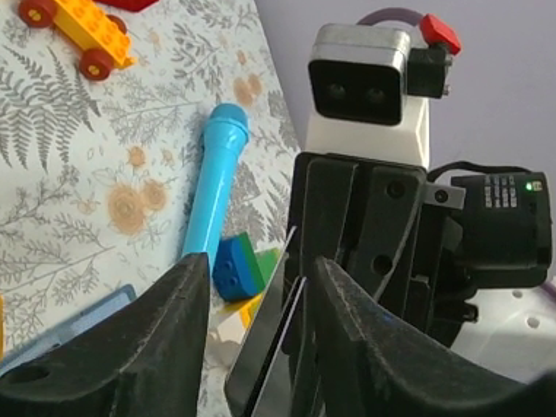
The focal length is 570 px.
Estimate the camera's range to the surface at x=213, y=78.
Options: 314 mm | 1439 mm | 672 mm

672 mm

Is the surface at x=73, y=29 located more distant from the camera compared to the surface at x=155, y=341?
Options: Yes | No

Yes

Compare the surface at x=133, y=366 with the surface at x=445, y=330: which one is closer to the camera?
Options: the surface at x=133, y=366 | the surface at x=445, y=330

the surface at x=133, y=366

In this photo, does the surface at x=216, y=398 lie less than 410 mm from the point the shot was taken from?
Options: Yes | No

No

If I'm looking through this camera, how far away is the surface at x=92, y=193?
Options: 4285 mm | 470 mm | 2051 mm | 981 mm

470 mm

